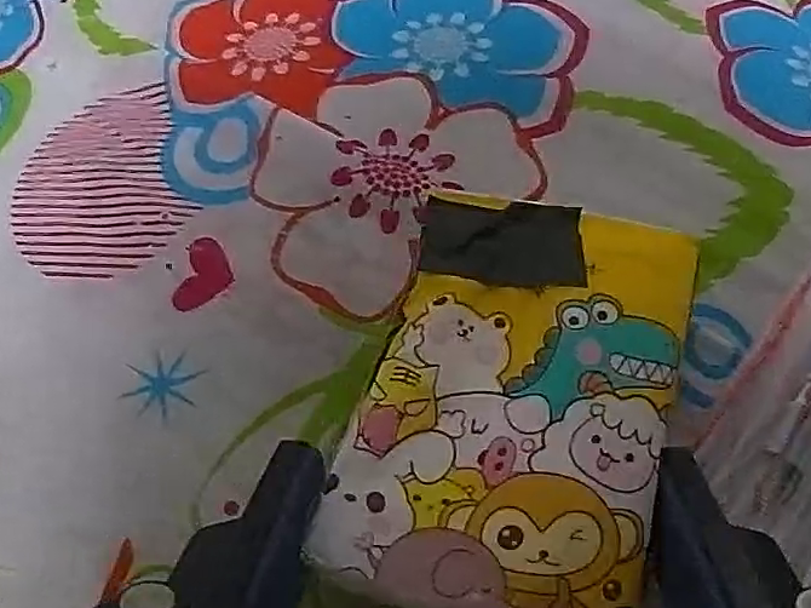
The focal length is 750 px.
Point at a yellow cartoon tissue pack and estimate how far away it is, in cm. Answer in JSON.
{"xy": [493, 472], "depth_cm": 10.9}
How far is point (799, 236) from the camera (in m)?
0.163
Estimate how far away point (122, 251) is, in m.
0.160
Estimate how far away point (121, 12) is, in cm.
21.3
